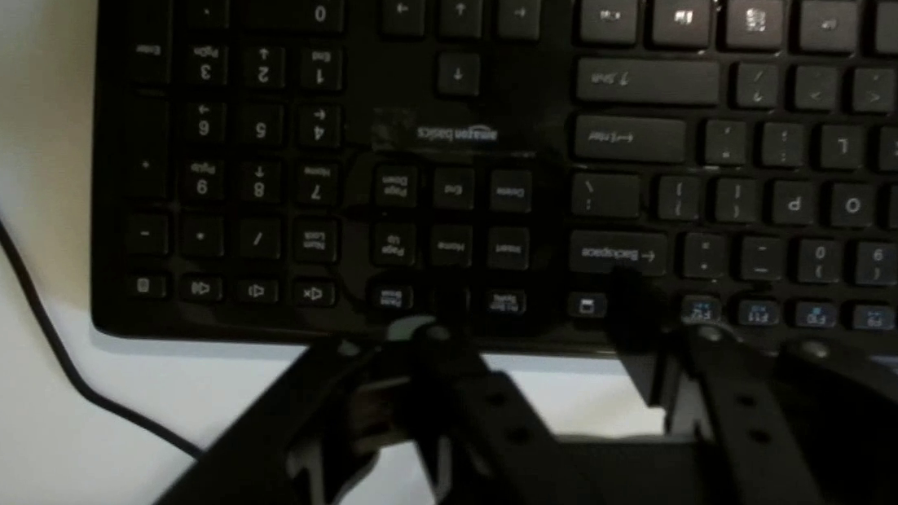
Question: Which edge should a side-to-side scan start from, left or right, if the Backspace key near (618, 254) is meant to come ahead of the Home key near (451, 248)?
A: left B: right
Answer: B

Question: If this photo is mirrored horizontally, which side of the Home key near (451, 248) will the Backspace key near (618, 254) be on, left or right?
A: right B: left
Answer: B

